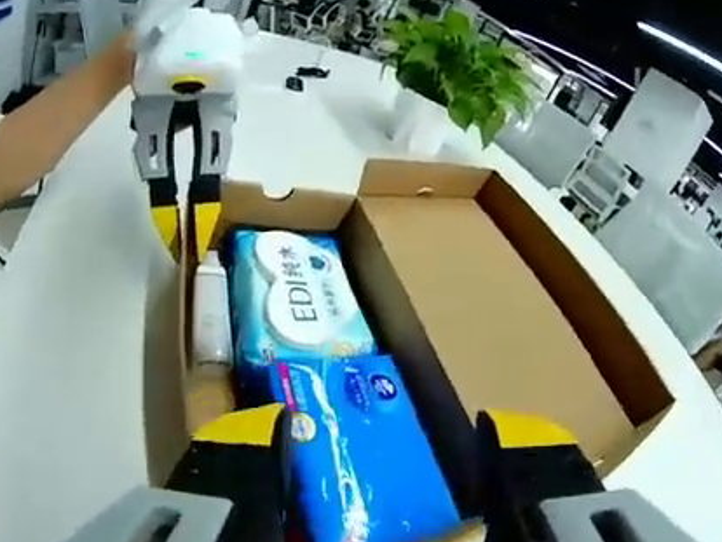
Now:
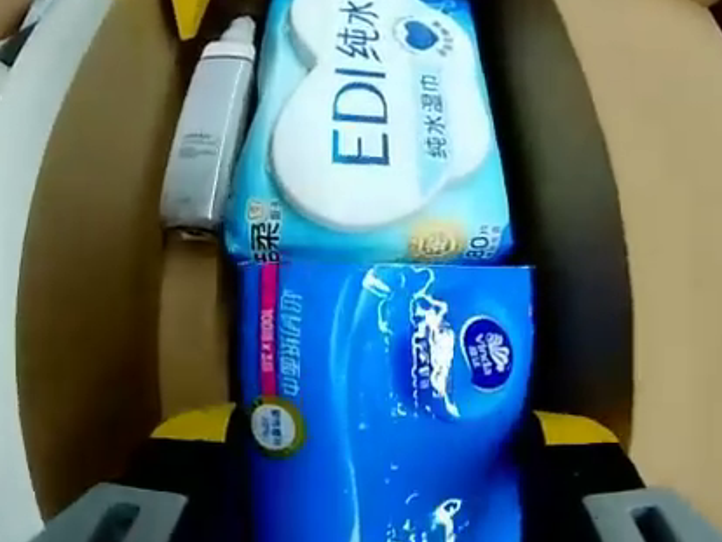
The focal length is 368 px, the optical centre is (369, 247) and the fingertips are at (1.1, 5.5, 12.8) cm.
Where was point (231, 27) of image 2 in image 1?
[208, 256]
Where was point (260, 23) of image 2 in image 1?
[226, 255]
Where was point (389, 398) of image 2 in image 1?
[348, 408]
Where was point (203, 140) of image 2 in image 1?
[214, 318]
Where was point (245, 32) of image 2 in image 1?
[217, 259]
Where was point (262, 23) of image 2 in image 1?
[229, 255]
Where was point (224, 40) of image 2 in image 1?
[207, 264]
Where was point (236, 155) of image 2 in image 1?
[234, 324]
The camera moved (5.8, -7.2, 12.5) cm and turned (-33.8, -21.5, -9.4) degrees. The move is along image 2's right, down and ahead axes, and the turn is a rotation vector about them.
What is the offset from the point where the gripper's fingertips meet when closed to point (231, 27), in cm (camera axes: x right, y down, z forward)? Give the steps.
Match in image 1: (208, 256)
Lens distortion: too large to triangulate
Estimated depth ≈ 15.4 cm
Right of the camera ≈ -7.1 cm
Down from the camera ≈ -11.3 cm
Offset = (right, down, depth) − fingertips = (-7.1, -11.3, 15.4) − (1.1, 5.5, 12.8) = (-8.2, -16.8, 2.6) cm
Between the fingers? no
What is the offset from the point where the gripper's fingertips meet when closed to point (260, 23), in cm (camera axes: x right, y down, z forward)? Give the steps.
Match in image 1: (226, 255)
Lens distortion: large, but it mostly cancels out here
Corrected for the turn = (226, 255) rotated by (33.8, 21.5, 9.4) degrees = (382, 3)
Parallax in x = 382 − 260 = 122 px
Pixels from centre = 382 − 369 = 13 px
Depth = (focal length × move right − pixels from centre × move ahead) / parallax = (368 × 5.8 − 13 × 12.5) / 122 = (2134.4 − 162.5) / 122 = 1971.9 / 122 = 16.2 cm
Right of the camera ≈ -5.7 cm
Down from the camera ≈ -11.9 cm
Offset = (right, down, depth) − fingertips = (-5.7, -11.9, 16.2) − (1.1, 5.5, 12.8) = (-6.8, -17.4, 3.4) cm
Between the fingers? no
